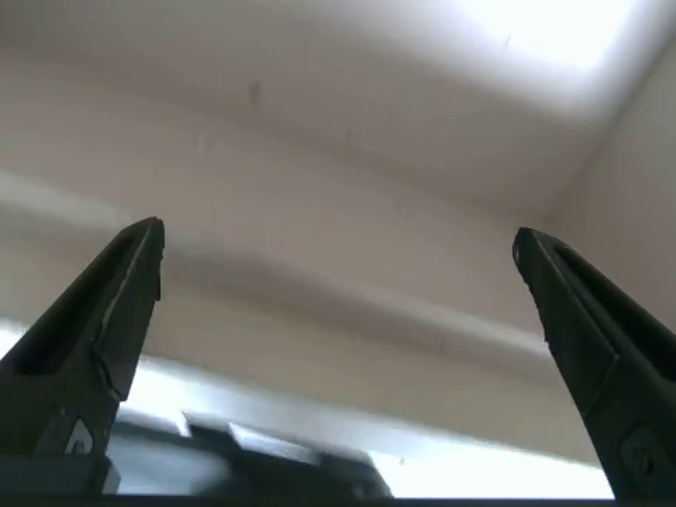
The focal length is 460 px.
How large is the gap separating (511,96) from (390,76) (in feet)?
0.227

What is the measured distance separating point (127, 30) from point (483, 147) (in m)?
0.211

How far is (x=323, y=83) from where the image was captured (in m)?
0.256

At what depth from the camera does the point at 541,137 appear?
0.277 metres

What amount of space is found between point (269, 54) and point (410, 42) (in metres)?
0.076

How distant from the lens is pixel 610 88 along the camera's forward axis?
259 mm

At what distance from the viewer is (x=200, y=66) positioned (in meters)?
0.249

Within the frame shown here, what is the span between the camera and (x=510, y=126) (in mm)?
272

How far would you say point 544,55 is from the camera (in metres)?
0.251

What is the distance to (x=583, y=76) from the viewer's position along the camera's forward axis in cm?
25.7

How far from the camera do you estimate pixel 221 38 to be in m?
0.242

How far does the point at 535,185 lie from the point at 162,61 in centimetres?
23.3

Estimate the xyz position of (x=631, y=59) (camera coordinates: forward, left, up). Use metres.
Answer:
(0.249, -0.153, 0.102)

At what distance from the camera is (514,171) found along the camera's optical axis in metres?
0.288

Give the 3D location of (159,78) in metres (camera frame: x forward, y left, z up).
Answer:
(0.251, 0.101, 0.099)

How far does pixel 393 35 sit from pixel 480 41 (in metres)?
0.046

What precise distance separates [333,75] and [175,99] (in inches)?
3.57

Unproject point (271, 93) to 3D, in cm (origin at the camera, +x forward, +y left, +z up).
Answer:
(25.8, 3.9, 9.1)
